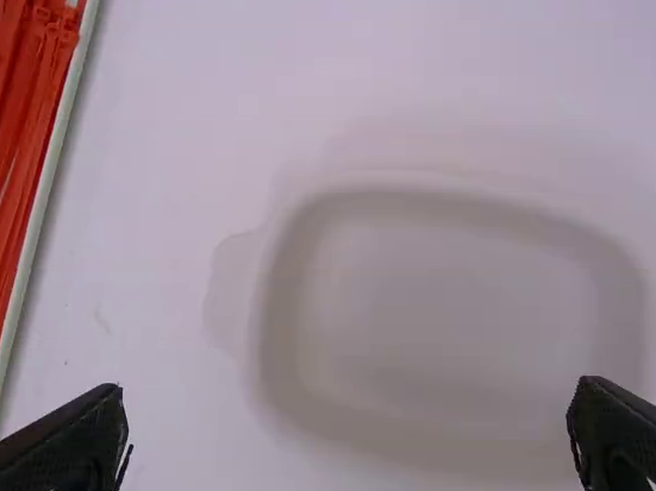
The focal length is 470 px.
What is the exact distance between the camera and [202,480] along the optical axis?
0.270m

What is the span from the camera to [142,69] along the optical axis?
0.299m

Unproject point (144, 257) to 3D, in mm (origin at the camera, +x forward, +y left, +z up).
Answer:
(287, 111, -7)

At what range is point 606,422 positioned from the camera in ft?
0.266

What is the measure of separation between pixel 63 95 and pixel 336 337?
0.731 feet

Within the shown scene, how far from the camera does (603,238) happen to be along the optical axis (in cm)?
24.1

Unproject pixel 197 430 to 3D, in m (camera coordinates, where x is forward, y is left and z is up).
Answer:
(0.273, 0.075, -0.107)

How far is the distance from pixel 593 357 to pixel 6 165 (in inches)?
14.33

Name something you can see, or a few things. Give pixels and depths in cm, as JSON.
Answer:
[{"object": "white dish", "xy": [442, 303], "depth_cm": 25.9}]

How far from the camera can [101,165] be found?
29.6cm

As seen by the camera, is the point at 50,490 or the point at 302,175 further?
the point at 302,175

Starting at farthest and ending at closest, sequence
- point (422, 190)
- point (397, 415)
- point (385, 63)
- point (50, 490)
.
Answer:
point (385, 63)
point (397, 415)
point (422, 190)
point (50, 490)

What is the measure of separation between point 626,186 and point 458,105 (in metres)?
0.105

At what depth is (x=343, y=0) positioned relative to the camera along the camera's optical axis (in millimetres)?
286

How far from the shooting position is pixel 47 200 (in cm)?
29.5

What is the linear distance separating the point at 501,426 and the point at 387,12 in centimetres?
25.0

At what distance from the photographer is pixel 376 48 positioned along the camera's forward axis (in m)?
0.280

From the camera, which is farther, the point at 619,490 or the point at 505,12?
the point at 505,12
